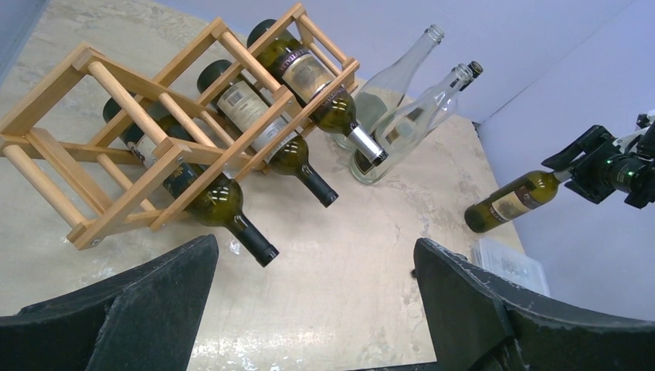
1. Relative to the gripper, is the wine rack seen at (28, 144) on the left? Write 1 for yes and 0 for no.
1
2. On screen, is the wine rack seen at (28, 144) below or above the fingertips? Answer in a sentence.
In the image, the wine rack seen at (28, 144) is above the fingertips.
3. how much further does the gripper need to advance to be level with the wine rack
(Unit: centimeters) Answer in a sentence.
Depth-wise, along the approach, the wine rack lies in front of the fingers by 14.9 cm.
